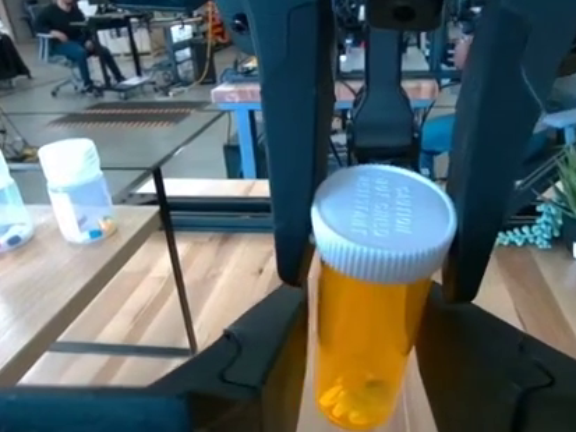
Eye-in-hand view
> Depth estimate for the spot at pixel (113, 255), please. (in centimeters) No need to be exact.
29
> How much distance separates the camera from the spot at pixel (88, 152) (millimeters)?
296
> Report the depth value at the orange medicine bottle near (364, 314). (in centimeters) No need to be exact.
9
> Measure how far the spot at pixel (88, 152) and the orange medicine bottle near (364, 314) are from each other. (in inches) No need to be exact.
10
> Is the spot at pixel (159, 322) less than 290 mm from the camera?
No
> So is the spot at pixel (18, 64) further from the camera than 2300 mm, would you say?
Yes
